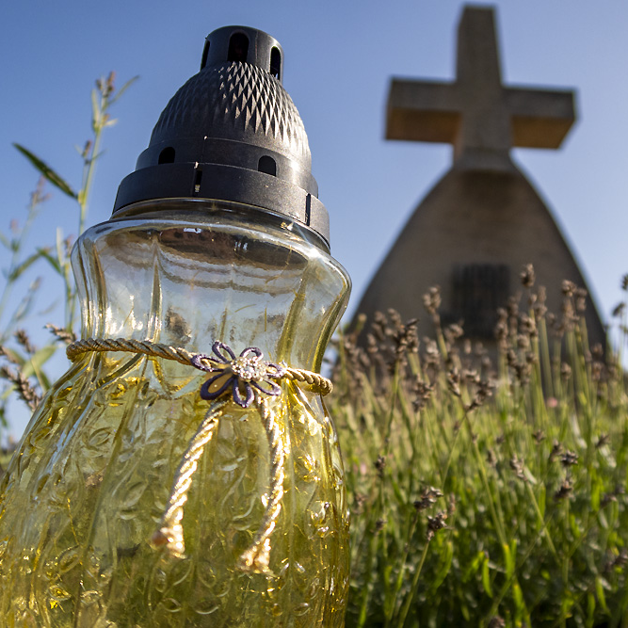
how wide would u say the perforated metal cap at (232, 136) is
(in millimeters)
62
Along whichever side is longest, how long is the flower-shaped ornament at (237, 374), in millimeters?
30
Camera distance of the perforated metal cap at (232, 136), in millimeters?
268
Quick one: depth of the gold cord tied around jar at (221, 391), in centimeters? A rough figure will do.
24
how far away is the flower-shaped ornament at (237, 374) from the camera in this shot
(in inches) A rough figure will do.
10
